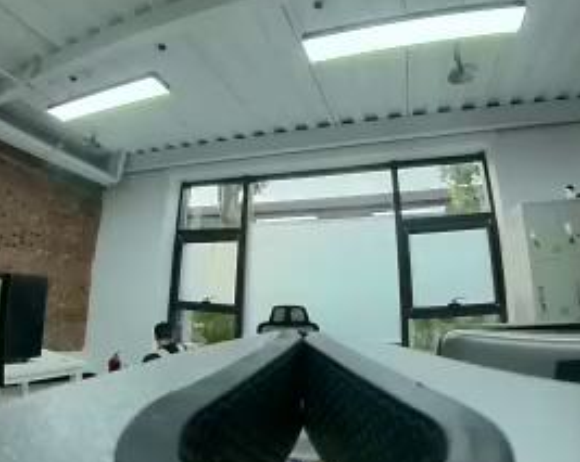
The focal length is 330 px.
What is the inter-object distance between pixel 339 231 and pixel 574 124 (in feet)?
8.419

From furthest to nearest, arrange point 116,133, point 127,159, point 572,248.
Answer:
point 127,159, point 116,133, point 572,248

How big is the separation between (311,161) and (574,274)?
2473 mm

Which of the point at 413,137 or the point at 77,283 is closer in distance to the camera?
the point at 413,137

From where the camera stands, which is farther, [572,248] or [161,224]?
[161,224]

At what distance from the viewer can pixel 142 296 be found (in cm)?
360.3

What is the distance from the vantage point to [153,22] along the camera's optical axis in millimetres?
1576

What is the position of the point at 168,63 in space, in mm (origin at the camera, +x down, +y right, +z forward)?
(-1237, -932, 2175)

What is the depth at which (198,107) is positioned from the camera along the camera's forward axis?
9.183 ft

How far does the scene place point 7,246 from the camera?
281.5 centimetres

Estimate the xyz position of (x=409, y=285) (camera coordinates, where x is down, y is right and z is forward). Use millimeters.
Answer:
(528, 1109, 2990)

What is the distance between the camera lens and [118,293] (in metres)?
3.714

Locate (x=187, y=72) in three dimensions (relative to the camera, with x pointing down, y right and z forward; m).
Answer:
(-1.211, -0.804, 2.279)

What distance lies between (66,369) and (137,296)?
80.36 inches

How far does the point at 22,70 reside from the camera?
2061mm

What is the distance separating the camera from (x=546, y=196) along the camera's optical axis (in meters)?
2.428

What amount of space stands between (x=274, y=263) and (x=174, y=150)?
5.800 ft

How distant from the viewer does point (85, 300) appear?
3.779 meters

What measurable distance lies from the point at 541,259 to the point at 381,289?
144.8 cm

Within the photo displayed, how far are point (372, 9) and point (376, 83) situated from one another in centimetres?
80.7

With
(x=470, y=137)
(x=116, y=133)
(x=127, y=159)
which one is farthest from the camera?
(x=127, y=159)

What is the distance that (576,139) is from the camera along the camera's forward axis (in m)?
2.388
